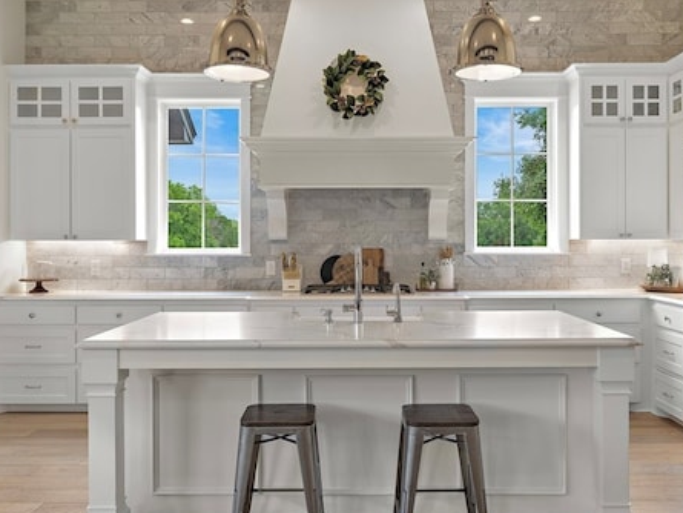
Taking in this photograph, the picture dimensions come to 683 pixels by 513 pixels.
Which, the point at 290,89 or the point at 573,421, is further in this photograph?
the point at 290,89

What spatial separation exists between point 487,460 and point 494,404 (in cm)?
25

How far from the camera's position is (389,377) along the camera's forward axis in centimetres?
320

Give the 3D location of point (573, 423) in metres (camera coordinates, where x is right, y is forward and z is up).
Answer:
(1.02, 3.13, -0.73)

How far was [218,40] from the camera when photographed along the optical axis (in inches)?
126

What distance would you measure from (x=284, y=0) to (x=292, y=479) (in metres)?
4.08

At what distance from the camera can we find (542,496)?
3168 millimetres

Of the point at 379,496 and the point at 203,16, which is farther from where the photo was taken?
the point at 203,16

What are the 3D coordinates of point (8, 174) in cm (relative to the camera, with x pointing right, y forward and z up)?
(-259, 573, 64)

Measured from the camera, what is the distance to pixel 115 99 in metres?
5.66

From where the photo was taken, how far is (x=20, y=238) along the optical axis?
5.72 m

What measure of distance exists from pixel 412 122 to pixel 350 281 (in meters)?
1.40

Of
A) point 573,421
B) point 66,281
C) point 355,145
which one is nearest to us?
point 573,421

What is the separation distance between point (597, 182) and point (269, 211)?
2.58 meters

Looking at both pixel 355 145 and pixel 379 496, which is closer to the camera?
pixel 379 496

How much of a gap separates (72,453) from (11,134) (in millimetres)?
2674

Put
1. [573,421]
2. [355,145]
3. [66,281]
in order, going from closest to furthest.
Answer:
[573,421] < [355,145] < [66,281]

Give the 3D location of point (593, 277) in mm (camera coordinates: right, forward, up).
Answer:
(2064, 5828, -170)

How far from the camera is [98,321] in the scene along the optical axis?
5.37m

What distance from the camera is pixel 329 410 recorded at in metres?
3.23

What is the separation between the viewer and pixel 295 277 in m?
5.63

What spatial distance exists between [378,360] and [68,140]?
3.82 meters

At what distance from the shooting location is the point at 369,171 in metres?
5.14
